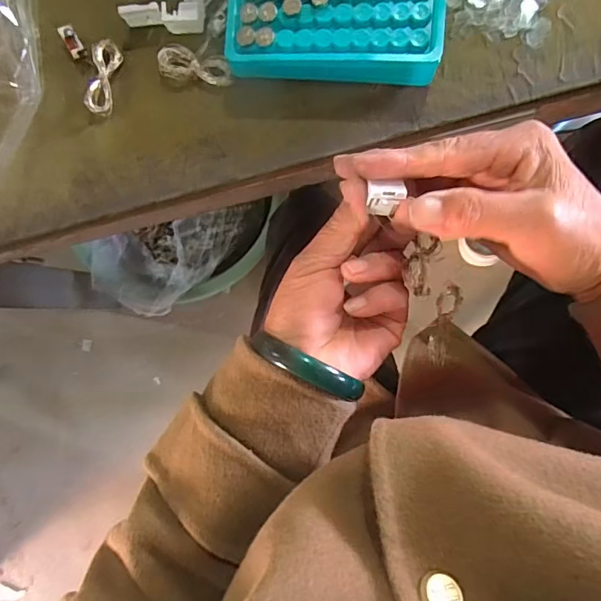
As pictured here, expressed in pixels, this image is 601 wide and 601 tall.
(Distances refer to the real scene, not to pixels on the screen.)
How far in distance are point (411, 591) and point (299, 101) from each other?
277 mm

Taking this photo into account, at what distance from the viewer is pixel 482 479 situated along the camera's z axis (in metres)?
0.179

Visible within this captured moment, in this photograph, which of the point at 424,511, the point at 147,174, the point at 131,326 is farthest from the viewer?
the point at 131,326

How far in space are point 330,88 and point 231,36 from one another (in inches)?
2.68

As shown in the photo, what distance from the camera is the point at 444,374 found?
34.7 centimetres

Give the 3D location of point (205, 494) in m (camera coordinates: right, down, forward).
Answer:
(-0.051, 0.104, 0.249)

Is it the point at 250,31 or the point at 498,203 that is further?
the point at 250,31

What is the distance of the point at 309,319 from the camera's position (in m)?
0.249

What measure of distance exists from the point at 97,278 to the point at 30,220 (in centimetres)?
57.1

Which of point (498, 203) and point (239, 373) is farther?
point (239, 373)

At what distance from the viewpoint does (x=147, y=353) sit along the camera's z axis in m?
1.066

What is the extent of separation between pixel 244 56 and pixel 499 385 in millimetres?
287

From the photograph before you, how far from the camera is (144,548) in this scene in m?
0.249

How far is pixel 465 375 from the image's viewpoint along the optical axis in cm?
34.7

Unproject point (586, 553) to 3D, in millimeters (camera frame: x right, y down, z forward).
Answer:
(93, 82, 152)

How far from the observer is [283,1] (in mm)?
282

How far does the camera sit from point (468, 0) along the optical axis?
0.297m

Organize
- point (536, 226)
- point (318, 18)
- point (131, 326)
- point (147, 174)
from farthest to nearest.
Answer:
1. point (131, 326)
2. point (147, 174)
3. point (318, 18)
4. point (536, 226)

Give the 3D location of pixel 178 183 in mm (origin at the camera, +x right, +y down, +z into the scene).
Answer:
(-83, -80, 321)

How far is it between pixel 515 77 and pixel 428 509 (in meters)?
0.261

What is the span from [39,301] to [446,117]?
727 millimetres

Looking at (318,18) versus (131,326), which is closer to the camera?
(318,18)

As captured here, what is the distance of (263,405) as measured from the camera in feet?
0.820
